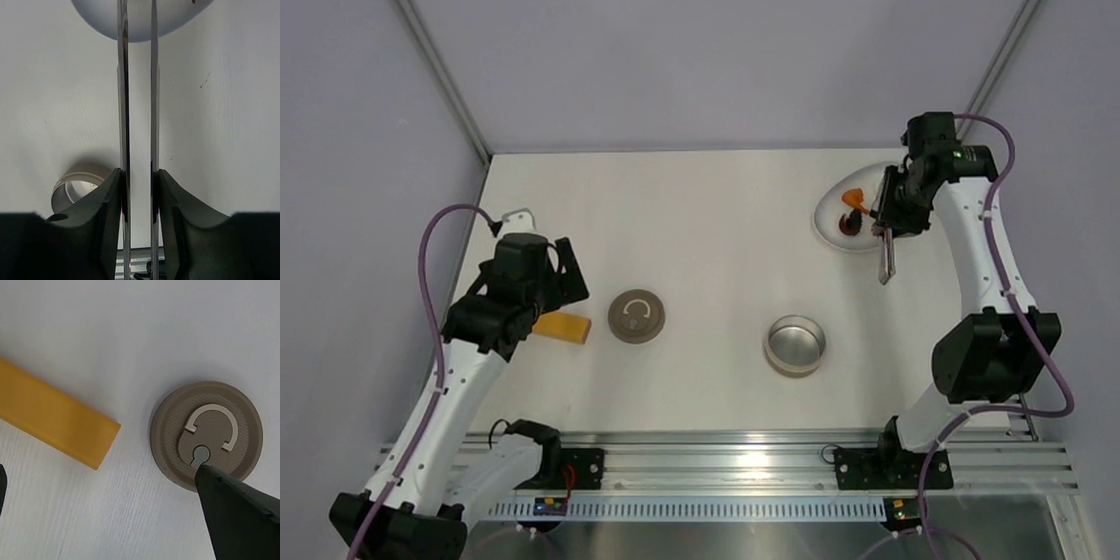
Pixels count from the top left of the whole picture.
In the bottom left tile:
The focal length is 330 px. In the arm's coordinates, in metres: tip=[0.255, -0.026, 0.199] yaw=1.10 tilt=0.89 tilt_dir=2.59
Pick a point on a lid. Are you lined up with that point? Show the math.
Lid: pixel (206, 436)
Spot straight below the gripper: (87, 455)
Error right in the image ≈ 0.121 m
Error up in the image ≈ 0.019 m
Image right, in the arm's axes = (cos(yaw), sin(yaw)) = (cos(1.10), sin(1.10)) = (0.454, 0.891)
Image up, in the arm's axes = (-sin(yaw), cos(yaw)) = (-0.891, 0.454)
Move = error right × image right + error up × image up = 0.121 × (0.454, 0.891) + 0.019 × (-0.891, 0.454) = (0.038, 0.116) m
Target = tip + move = (0.255, -0.026) + (0.038, 0.116) = (0.293, 0.090) m
Distance to move = √(0.038² + 0.116²) = 0.122 m
Lined up (within 0.02 m)? 0.122 ≥ 0.02, so no
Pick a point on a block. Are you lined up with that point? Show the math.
Block: pixel (13, 395)
Spot straight below the gripper: (87, 455)
Error right in the image ≈ -0.069 m
Error up in the image ≈ 0.054 m
Image right, in the arm's axes = (cos(yaw), sin(yaw)) = (cos(1.10), sin(1.10)) = (0.454, 0.891)
Image up, in the arm's axes = (-sin(yaw), cos(yaw)) = (-0.891, 0.454)
Move = error right × image right + error up × image up = -0.069 × (0.454, 0.891) + 0.054 × (-0.891, 0.454) = (-0.079, -0.037) m
Target = tip + move = (0.255, -0.026) + (-0.079, -0.037) = (0.176, -0.063) m
Distance to move = √((-0.079)² + (-0.037)²) = 0.087 m
Lined up (within 0.02 m)? 0.087 ≥ 0.02, so no
